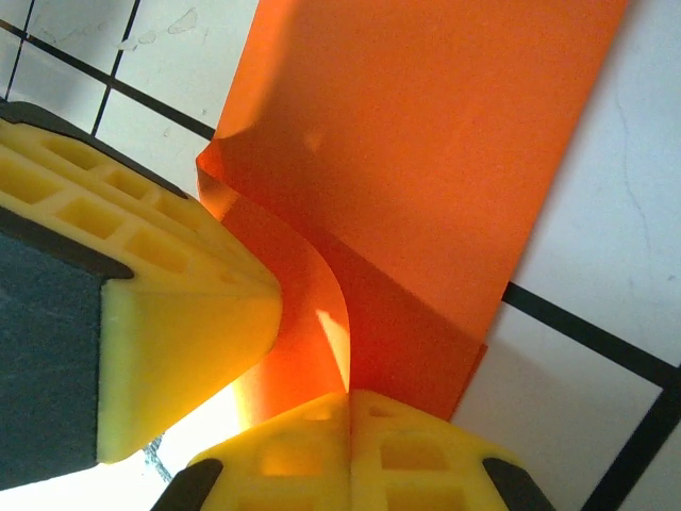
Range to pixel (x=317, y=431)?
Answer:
2.9in
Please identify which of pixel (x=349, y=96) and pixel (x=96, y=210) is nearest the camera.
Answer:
pixel (x=96, y=210)
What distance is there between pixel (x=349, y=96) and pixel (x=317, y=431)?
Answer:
3.0in
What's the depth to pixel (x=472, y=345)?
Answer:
3.3in
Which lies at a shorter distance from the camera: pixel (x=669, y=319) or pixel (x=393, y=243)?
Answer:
pixel (x=669, y=319)
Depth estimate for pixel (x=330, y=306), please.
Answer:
4.0in
